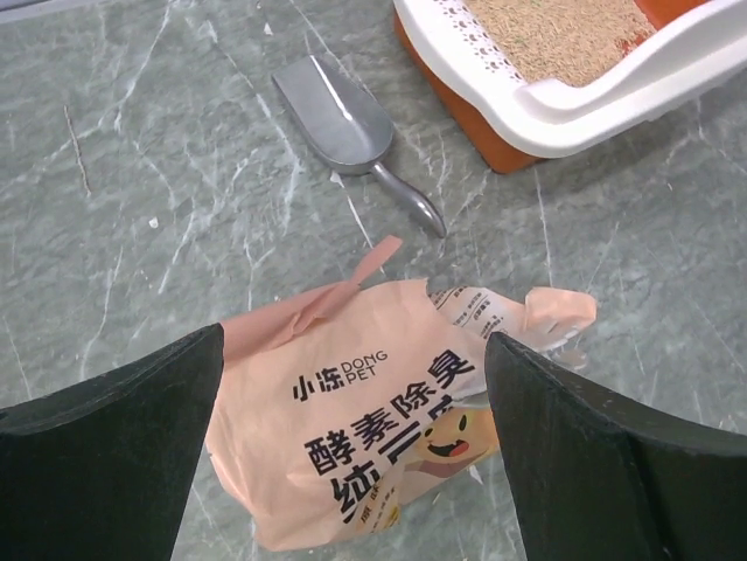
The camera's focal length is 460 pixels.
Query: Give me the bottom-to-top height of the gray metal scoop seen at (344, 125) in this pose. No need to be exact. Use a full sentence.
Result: The gray metal scoop seen at (344, 125) rises 5 centimetres from the floor.
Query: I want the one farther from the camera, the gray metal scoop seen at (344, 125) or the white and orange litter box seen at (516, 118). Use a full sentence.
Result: Looking at the gray metal scoop seen at (344, 125) and the white and orange litter box seen at (516, 118), the one further back is the gray metal scoop.
